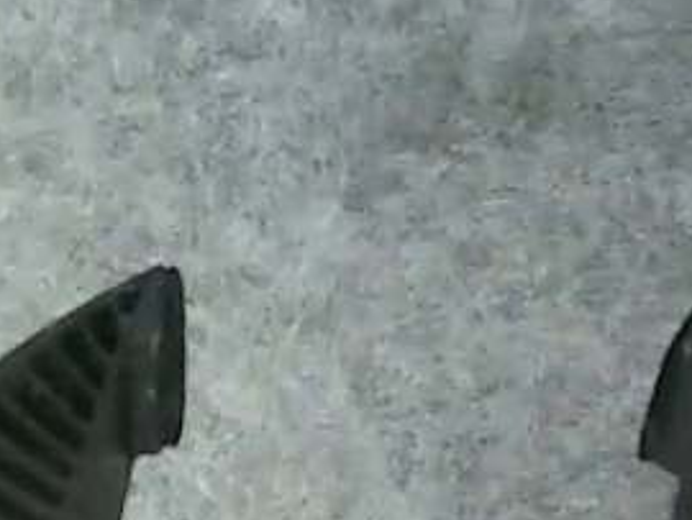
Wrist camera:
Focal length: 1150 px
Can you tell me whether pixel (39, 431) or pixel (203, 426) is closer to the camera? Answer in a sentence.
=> Measured from the camera, the closer of pixel (39, 431) and pixel (203, 426) is pixel (39, 431).
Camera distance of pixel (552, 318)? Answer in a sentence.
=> From where the picture was taken, pixel (552, 318) is about 18.1 cm away.
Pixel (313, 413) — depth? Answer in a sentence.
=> Seen from the camera, pixel (313, 413) lies at a depth of 17.9 cm.
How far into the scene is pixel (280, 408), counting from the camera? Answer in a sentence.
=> In camera coordinates, pixel (280, 408) has a depth of 17.8 cm.
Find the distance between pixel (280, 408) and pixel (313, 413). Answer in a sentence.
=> Pixel (280, 408) and pixel (313, 413) are 0.5 cm apart.
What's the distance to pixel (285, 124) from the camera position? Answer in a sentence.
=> In camera coordinates, pixel (285, 124) has a depth of 16.6 cm.
